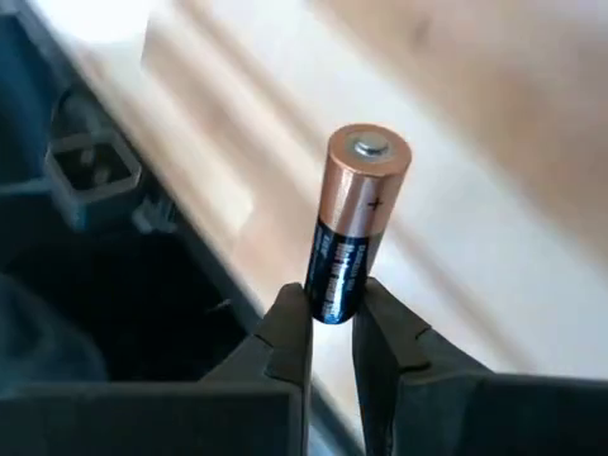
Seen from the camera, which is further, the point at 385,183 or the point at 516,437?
the point at 385,183

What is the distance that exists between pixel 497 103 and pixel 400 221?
5.0 cm

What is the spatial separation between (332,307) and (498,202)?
0.213 ft

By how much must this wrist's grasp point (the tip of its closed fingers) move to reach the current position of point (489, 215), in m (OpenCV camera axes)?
(0.052, -0.024, 0.021)

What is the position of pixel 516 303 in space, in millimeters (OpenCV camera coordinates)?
(67, 24, 133)

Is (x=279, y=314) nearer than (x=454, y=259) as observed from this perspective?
Yes

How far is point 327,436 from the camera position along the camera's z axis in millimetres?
221

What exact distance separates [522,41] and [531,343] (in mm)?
90

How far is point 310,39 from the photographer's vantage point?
152mm

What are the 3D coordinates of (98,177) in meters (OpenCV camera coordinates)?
(-0.122, -0.030, 0.237)

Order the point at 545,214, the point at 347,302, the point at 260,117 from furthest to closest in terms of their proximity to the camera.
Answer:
1. the point at 260,117
2. the point at 545,214
3. the point at 347,302

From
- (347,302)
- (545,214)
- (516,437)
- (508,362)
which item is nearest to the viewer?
(516,437)

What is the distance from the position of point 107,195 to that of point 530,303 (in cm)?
21.5

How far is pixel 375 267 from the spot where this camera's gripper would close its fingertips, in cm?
6.1

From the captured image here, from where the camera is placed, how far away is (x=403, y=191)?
147 mm

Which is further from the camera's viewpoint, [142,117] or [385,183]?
[142,117]

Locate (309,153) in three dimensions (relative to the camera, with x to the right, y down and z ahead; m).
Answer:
(0.002, -0.030, 0.170)

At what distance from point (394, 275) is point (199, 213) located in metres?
0.13

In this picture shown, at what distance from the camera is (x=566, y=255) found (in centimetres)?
11.9

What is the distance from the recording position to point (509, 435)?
4.1 cm

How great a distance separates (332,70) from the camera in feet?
0.49

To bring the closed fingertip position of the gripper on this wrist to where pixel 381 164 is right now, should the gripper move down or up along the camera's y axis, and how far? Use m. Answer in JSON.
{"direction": "up", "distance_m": 0.031}

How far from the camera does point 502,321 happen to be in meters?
0.14

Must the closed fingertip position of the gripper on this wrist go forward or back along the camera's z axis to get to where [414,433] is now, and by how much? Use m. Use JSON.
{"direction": "back", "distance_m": 0.048}

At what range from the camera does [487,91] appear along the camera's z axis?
0.12 meters

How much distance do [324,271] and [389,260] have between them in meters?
0.07

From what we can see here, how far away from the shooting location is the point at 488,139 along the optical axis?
12.3 cm
